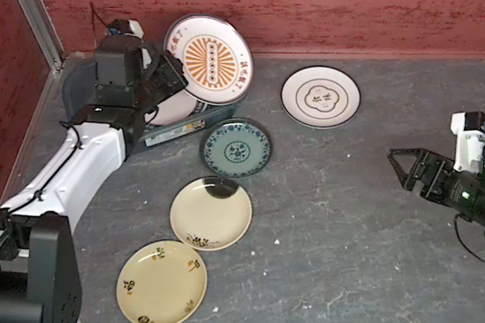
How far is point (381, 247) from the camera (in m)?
0.939
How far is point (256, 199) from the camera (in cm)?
99.7
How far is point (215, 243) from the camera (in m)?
0.927
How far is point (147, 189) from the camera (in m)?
1.010
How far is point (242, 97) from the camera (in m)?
0.951
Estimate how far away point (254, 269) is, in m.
0.908
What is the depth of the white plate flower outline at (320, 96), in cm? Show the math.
Opposite edges: (279, 96), (361, 96)
Physical size ≈ 18.8 cm
Size in pixels = 361 - 279 = 82 px
Focal length ≈ 510 px
Depth = focal length * physical size / size in pixels = 510 * 18.8 / 82 = 116.9 cm
